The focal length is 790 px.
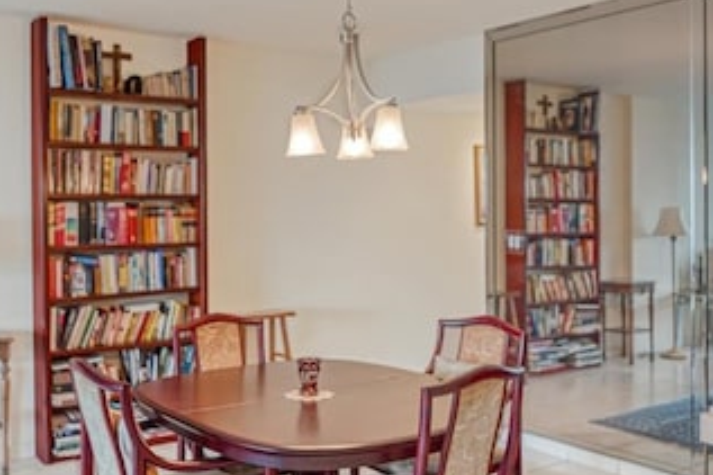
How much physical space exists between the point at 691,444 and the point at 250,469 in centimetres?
229

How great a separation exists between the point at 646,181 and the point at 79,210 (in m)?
3.20

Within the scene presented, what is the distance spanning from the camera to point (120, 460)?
2374 mm

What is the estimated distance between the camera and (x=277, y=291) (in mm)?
5566

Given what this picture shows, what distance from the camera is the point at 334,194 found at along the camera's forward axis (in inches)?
230

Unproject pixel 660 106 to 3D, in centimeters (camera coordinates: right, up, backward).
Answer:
(160, 69, -417)

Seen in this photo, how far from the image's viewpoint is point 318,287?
577 centimetres

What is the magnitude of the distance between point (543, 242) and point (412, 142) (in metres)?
1.68

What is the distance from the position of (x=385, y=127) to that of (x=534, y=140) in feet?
7.53

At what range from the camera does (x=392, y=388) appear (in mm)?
3118

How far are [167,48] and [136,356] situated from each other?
1.94m

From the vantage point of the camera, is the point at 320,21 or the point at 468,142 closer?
the point at 320,21

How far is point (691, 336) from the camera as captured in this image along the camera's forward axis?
4059 millimetres

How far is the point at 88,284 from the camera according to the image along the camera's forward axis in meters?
4.66

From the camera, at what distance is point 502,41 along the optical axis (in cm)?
496

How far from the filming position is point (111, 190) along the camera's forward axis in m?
4.73

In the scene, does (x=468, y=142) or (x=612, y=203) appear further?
(x=468, y=142)

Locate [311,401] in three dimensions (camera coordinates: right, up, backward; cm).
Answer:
(-16, -59, -289)

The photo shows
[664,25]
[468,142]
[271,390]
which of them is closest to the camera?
[271,390]

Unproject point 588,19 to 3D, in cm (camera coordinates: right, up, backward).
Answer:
(130, 122, -442)

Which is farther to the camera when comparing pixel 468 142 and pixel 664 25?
pixel 468 142

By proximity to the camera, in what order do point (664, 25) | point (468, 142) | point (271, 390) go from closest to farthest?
1. point (271, 390)
2. point (664, 25)
3. point (468, 142)

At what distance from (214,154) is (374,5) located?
1.58m
